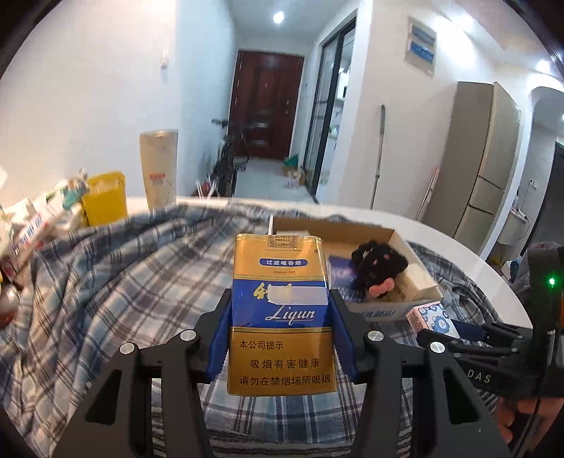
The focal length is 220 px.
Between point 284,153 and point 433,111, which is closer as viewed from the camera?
point 433,111

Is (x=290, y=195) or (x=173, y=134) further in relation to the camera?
(x=290, y=195)

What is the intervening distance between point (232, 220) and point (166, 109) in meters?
1.208

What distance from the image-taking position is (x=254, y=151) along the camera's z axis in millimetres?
3896

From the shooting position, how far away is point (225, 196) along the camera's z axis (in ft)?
5.950

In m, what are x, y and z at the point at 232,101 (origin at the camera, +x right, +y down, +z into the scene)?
(-0.892, -2.487, 3.327)

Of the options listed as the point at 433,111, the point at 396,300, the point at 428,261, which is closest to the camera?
the point at 396,300

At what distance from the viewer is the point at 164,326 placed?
0.647 feet

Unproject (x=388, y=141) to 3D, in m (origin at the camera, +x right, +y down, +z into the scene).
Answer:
(0.816, -0.729, 1.387)

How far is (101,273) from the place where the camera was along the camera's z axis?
19.2cm

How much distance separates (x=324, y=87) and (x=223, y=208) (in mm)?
2707

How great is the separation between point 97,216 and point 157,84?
1034mm

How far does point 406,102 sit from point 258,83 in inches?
117.57

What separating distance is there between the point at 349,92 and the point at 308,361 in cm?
181.6

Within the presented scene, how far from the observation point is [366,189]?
1577mm

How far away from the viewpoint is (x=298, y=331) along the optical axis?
0.314ft

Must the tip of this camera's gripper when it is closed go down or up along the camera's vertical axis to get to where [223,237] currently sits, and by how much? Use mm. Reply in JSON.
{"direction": "up", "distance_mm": 35}

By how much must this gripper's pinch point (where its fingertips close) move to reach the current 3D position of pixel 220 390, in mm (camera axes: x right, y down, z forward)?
(-55, 102, 23)

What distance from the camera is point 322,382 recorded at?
84mm

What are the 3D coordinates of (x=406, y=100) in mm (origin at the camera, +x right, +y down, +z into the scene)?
(958, -1046, 1205)

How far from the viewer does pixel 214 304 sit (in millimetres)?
240

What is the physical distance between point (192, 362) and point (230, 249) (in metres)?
0.277

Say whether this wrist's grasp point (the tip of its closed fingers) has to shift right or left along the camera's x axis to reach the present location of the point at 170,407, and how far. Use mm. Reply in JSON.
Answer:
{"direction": "left", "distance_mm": 31}

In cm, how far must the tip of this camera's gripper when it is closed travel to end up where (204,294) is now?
15.7

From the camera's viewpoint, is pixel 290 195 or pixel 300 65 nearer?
pixel 290 195

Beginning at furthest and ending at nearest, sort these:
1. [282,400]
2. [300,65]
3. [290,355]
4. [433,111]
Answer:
[300,65], [433,111], [282,400], [290,355]

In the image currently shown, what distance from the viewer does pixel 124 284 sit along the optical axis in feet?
0.689
